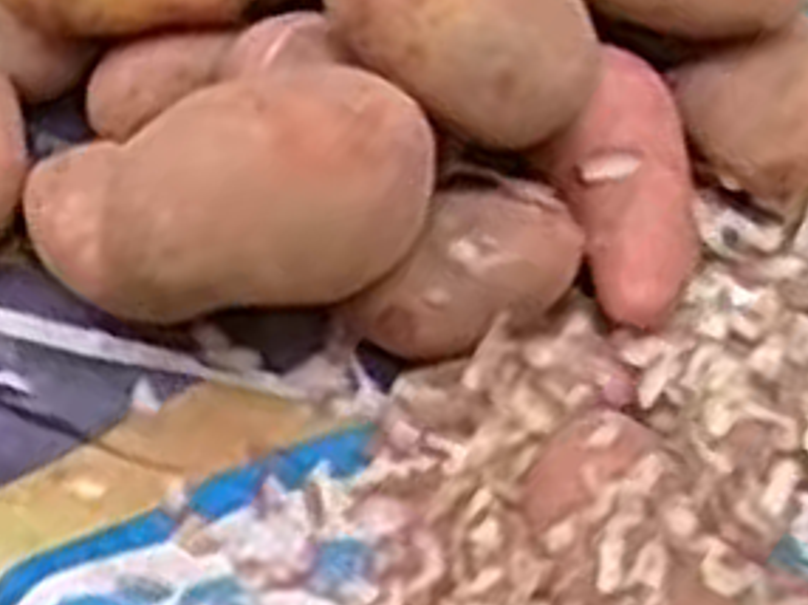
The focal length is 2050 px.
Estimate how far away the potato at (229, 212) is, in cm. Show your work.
Edge pixels: (22, 214), (437, 166)
Actual size ≈ 15.9 cm
Size in pixels = √((437 − 22)² + (214 − 166)²) = 418 px
Depth = focal length × actual size / size in pixels = 2050 × 15.9 / 418 = 78.0 cm
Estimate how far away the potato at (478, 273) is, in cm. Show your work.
Edge pixels: (541, 188), (404, 361)
Actual size ≈ 8.9 cm
Size in pixels = √((541 − 404)² + (361 − 188)²) = 221 px
Depth = focal length × actual size / size in pixels = 2050 × 8.9 / 221 = 82.6 cm
